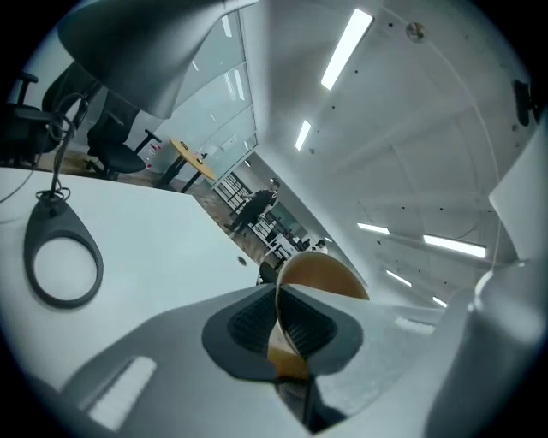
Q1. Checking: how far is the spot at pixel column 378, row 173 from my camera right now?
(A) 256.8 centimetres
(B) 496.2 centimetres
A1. A

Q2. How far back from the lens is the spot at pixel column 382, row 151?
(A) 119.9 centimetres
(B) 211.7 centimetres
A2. B

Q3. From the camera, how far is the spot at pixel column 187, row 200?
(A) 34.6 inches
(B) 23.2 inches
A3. B

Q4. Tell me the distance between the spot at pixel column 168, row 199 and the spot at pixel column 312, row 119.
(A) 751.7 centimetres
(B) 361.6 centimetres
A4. B

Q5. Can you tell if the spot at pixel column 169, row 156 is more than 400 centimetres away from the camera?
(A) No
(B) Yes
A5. A

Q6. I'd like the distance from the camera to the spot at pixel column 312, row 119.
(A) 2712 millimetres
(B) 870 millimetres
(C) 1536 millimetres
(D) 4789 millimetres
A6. A

